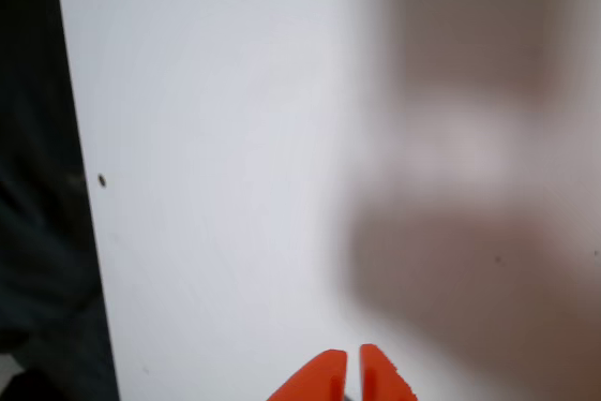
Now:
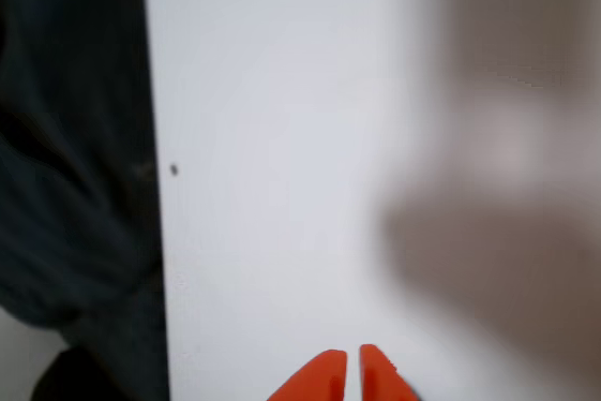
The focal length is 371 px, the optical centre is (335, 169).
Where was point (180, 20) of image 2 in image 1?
[91, 16]
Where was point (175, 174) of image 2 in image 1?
[103, 184]
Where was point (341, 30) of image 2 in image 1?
[259, 22]
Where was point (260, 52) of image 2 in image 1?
[178, 48]
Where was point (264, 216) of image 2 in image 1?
[199, 226]
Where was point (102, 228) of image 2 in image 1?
[39, 246]
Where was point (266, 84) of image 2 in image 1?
[187, 83]
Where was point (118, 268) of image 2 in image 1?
[62, 286]
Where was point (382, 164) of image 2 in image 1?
[315, 166]
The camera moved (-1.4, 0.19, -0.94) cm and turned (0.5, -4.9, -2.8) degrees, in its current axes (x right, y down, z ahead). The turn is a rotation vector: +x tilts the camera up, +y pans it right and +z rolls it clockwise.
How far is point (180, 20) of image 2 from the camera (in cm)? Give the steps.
In image 1: (91, 16)
Lens distortion: small
With the camera's turn undone = (91, 16) rotated by (-0.5, 4.9, 2.8) degrees = (142, 17)
Parallax in x = 142 - 180 = -38 px
Pixels from centre = 142 - 335 = -193 px
Depth = (focal length * move right - pixels from centre * move ahead) / parallax = (371 * (-1.4) - (-193) * (-0.94)) / (-38) = (-519.4 - 181.42) / (-38) = -700.82 / (-38) = 18.4 cm
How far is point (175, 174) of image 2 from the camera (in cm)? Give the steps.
In image 1: (103, 184)
Lens distortion: small
With the camera's turn undone = (103, 184) rotated by (-0.5, 4.9, 2.8) degrees = (144, 176)
Parallax in x = 144 - 175 = -31 px
Pixels from centre = 144 - 335 = -191 px
Depth = (focal length * move right - pixels from centre * move ahead) / parallax = (371 * (-1.4) - (-191) * (-0.94)) / (-31) = (-519.4 - 179.54) / (-31) = -698.94 / (-31) = 22.5 cm
